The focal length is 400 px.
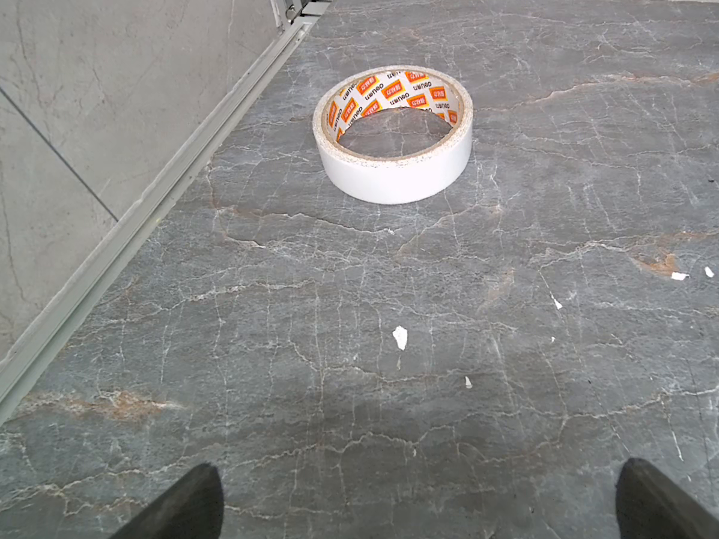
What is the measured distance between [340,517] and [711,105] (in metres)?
0.300

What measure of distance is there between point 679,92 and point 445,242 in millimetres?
195

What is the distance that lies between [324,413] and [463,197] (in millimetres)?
126

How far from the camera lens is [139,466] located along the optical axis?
6.58 inches

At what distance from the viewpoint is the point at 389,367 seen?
0.169 meters

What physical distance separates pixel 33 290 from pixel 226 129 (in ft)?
0.487

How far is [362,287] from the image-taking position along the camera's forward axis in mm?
195

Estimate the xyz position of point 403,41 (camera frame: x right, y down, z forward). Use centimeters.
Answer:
(3.7, -17.3, 32.3)

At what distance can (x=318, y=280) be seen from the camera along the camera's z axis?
7.93 inches

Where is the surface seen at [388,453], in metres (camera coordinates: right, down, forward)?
(0.012, 0.064, 0.150)

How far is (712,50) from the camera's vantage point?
25.6cm

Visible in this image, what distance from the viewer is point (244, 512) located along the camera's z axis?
5.88 inches

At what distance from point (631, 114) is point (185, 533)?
288mm

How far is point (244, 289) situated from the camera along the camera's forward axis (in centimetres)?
20.6

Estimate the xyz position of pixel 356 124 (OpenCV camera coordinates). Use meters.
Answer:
(0.000, -0.089, 0.268)

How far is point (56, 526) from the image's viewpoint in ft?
0.528

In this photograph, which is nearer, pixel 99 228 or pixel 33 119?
pixel 33 119

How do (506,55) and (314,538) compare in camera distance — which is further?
(506,55)

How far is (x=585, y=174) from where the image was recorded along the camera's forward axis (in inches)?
8.28

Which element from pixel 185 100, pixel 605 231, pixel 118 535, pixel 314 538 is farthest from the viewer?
pixel 185 100

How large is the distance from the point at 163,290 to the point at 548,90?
0.855ft

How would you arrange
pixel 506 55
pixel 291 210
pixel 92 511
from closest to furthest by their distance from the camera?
pixel 92 511 < pixel 291 210 < pixel 506 55

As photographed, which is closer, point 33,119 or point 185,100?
point 33,119
